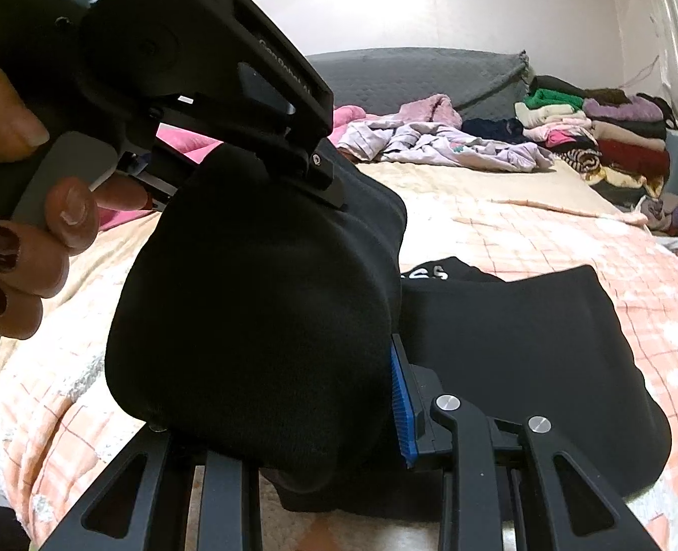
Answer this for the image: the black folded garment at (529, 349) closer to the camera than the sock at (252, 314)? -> No
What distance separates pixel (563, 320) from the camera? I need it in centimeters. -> 20.3
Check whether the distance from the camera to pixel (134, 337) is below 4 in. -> Yes
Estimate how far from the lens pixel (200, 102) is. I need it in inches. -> 3.2
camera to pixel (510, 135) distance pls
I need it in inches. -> 56.0
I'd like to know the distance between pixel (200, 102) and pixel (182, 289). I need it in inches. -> 2.3
